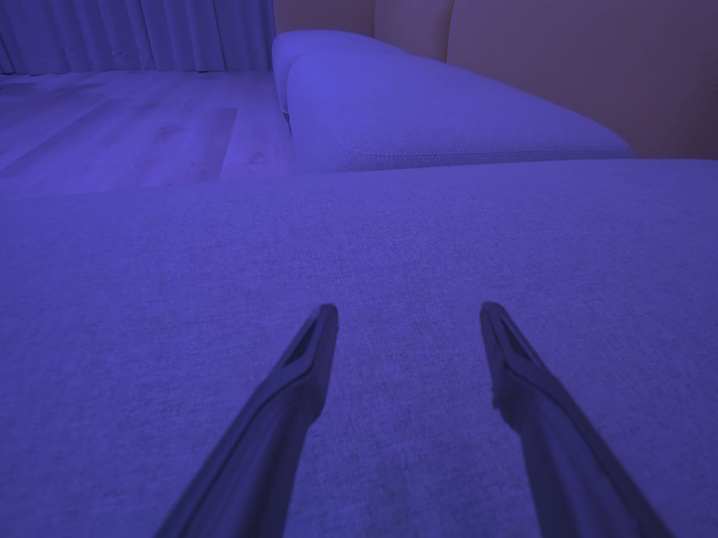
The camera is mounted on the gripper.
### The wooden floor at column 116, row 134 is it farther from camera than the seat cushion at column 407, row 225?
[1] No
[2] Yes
2

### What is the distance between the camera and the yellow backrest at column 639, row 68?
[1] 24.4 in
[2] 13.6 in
1

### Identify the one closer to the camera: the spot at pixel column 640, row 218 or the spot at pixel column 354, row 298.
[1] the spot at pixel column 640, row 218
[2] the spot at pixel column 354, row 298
2

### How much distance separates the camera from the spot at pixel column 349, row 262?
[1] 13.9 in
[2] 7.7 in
2

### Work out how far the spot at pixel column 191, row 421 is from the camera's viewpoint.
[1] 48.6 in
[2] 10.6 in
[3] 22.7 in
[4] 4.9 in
4

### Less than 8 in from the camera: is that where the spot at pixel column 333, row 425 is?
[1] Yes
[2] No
1

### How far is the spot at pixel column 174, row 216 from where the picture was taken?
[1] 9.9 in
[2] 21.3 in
1

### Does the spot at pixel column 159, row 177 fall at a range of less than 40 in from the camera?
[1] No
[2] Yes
1

